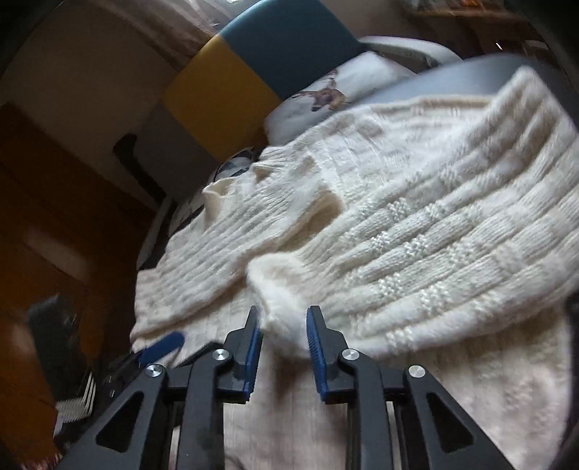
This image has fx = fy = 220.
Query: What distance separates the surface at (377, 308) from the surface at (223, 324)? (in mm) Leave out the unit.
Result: 118
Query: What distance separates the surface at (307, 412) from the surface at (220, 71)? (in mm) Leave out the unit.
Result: 900
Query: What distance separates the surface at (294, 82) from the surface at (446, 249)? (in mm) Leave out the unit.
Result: 763
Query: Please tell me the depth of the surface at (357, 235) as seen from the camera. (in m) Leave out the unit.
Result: 0.117
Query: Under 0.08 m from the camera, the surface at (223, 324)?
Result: no
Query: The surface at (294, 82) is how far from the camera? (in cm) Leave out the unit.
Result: 59.5
